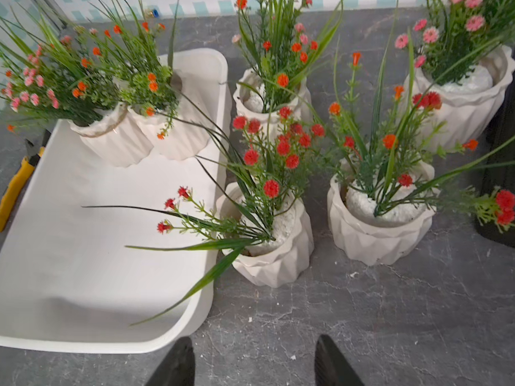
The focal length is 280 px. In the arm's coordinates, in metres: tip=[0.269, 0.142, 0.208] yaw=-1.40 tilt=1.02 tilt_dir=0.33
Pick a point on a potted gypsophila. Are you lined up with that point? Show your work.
Potted gypsophila: at (480, 19)
Where the gripper would land if lowered vertically: (309, 373)
Gap right in the image ≈ 0.151 m
Gap up in the image ≈ 0.202 m
Image right, in the arm's axes = (cos(yaw), sin(yaw)) = (cos(-1.40), sin(-1.40)) = (0.170, -0.985)
Image up, in the arm's axes = (-sin(yaw), cos(yaw)) = (0.985, 0.170)
Move = gap right * image right + gap up * image up = 0.151 * (0.170, -0.985) + 0.202 * (0.985, 0.170) = (0.225, -0.114) m
New position = tip + move = (0.269, 0.142) + (0.225, -0.114) = (0.494, 0.028) m
Length of the move = sqrt(0.225^2 + (-0.114)^2) = 0.252 m
Lined up (within 0.02 m)? 0.252 >= 0.02, so no
